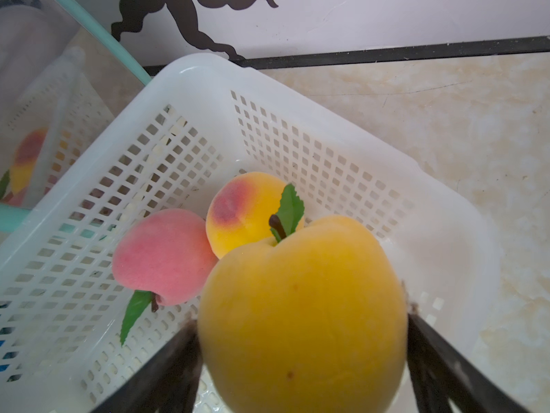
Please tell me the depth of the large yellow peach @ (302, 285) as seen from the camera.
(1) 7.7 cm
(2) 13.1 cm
1
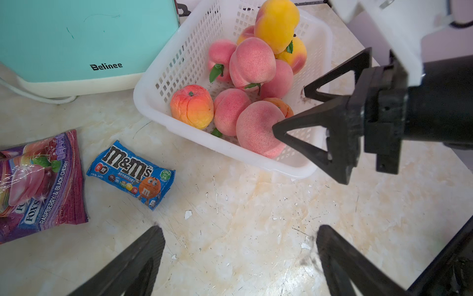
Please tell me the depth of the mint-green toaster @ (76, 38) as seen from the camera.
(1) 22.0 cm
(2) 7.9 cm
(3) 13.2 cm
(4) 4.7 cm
1
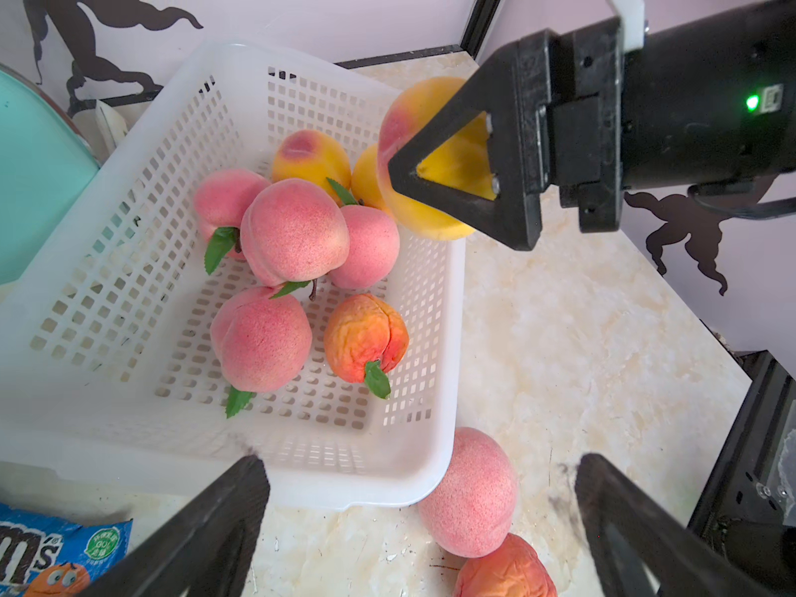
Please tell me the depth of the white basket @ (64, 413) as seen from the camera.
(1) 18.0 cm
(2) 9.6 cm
1
